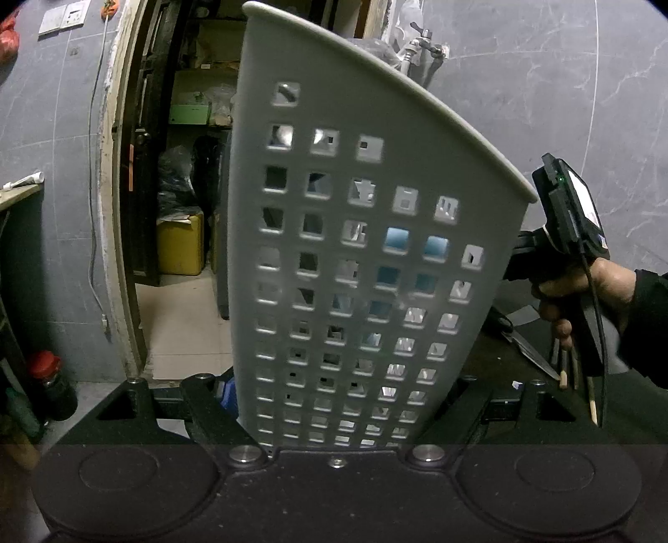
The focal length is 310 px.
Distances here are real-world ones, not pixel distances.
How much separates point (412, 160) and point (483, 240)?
0.030m

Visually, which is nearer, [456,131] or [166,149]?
[456,131]

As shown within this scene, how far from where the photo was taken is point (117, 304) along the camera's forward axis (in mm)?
857

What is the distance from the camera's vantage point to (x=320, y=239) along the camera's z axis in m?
0.083

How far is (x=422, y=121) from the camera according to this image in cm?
6.6

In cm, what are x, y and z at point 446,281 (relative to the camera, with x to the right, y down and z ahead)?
(3.1, -0.2, 8.6)

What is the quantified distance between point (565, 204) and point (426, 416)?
0.685ft

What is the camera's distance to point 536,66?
1.306ft

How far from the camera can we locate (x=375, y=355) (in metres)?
0.099

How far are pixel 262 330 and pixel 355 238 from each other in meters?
0.042

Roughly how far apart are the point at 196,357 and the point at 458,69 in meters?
1.391

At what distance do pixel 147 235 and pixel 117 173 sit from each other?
0.838 metres

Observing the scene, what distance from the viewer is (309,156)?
73 mm

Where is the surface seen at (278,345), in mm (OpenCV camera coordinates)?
(-20, 18, 101)

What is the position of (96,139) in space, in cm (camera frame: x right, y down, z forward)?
(-66.1, -41.2, 58.3)

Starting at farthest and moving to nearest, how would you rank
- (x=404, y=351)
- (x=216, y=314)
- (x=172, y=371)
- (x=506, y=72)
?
(x=216, y=314)
(x=172, y=371)
(x=506, y=72)
(x=404, y=351)

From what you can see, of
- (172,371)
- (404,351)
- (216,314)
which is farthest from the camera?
(216,314)

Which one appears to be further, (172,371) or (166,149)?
(166,149)

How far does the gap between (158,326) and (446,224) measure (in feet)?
5.086

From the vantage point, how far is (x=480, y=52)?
524 mm

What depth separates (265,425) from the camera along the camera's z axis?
0.396 ft

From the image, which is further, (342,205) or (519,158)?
(519,158)

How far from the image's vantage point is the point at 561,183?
203mm
